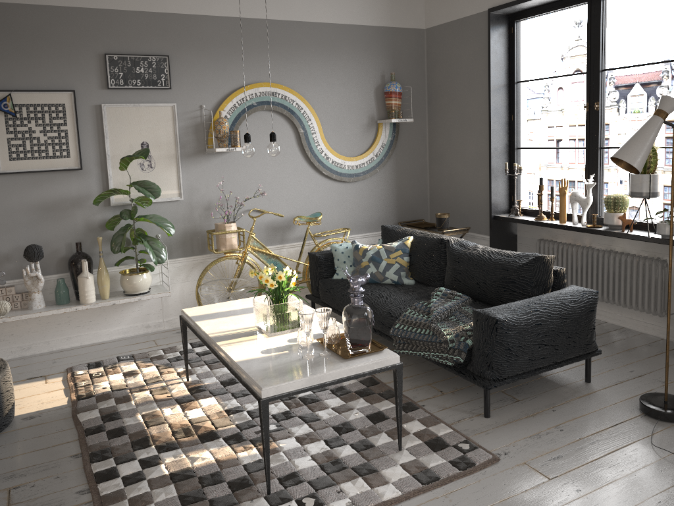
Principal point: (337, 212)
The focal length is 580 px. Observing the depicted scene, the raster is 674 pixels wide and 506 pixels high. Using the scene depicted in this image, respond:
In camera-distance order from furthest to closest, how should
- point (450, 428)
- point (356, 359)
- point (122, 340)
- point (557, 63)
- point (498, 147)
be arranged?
1. point (557, 63)
2. point (498, 147)
3. point (122, 340)
4. point (450, 428)
5. point (356, 359)

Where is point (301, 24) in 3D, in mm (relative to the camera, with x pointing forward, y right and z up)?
(5308, -327, 1722)

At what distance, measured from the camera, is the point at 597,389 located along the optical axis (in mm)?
3478

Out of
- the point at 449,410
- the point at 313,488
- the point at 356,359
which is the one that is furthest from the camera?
the point at 449,410

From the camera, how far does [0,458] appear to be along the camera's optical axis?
299 centimetres

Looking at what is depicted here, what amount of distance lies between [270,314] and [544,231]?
3.06 metres

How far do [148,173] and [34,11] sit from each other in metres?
1.43

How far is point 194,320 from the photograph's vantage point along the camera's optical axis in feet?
11.4

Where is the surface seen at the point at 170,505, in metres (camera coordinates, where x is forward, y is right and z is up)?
(2.50, -0.72, -1.25)

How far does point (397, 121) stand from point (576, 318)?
9.16ft

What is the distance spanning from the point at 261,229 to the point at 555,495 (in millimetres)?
3417

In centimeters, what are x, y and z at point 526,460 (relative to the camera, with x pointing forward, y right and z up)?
(277, 90, -117)

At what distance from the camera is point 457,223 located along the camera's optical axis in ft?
19.1

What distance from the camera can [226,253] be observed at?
16.3ft

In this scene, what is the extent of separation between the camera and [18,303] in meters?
4.33

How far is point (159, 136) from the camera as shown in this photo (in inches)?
188

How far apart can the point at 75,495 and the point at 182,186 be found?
275cm

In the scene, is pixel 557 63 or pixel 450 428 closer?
pixel 450 428

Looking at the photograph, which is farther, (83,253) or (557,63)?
(557,63)

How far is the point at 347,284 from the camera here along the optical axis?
15.3 ft

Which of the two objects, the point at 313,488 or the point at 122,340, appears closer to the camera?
the point at 313,488

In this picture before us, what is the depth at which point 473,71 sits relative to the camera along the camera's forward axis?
5392mm

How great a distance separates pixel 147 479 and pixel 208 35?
3.53 meters
